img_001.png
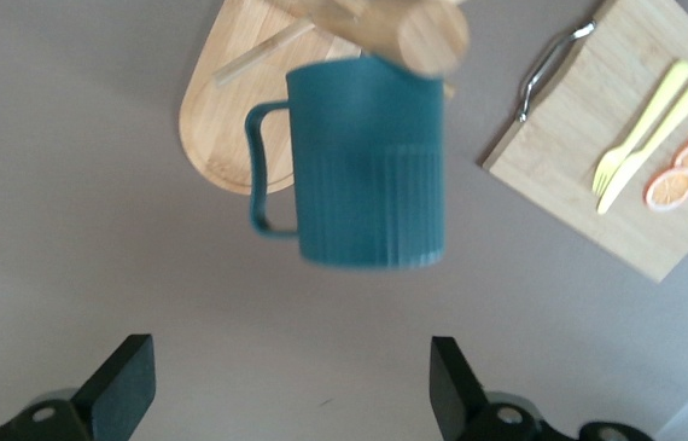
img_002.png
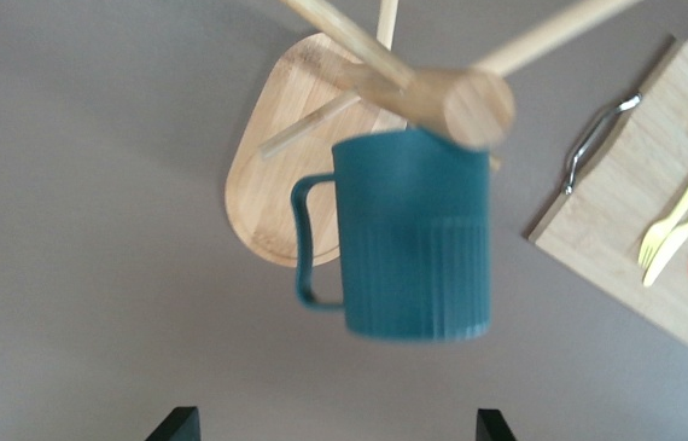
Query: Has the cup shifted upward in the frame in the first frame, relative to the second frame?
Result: yes
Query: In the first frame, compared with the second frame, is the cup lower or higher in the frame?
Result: higher
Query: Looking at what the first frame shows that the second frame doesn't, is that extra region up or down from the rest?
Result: down
